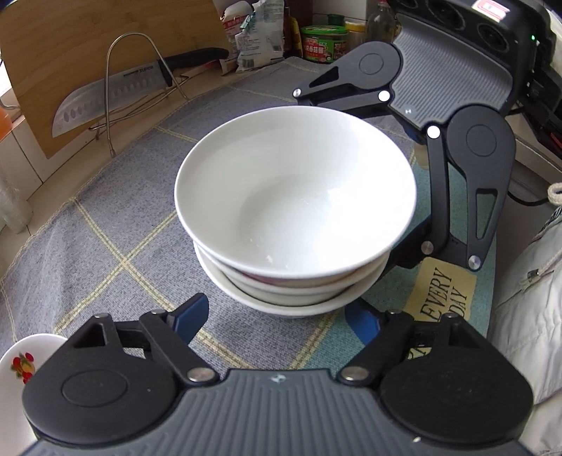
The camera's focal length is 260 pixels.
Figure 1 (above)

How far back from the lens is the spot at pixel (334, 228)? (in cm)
It's 14.7 centimeters away.
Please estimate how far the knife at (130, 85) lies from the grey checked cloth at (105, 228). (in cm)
That's roughly 20.2 centimeters.
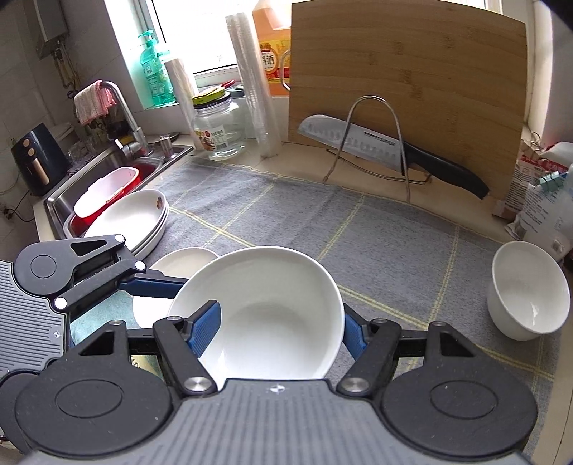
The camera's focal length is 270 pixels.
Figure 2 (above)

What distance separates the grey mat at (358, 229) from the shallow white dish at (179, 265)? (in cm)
Looks like 24.1 centimeters.
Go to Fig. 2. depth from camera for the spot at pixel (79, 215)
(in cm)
Roughly 54.1 centimeters.
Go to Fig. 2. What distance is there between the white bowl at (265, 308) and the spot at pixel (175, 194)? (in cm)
My estimate is 40.1 centimeters.
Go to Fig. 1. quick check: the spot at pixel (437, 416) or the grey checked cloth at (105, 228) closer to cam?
Looks like the spot at pixel (437, 416).
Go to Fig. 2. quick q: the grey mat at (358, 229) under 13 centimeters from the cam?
no
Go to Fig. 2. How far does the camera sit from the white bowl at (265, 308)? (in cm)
Close to 15.8 centimeters.
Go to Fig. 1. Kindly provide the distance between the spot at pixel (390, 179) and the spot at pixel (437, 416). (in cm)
Close to 10.4 centimeters.
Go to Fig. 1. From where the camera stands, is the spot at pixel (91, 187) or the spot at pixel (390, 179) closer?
The spot at pixel (390, 179) sits closer.
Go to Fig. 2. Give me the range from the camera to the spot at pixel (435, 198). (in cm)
34.2 centimeters from the camera.
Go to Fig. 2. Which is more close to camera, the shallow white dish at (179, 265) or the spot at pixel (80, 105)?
The shallow white dish at (179, 265), it seems.
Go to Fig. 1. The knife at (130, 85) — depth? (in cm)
26.5 centimeters from the camera.
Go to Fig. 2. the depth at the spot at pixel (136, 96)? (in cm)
That's 74.0 centimeters.
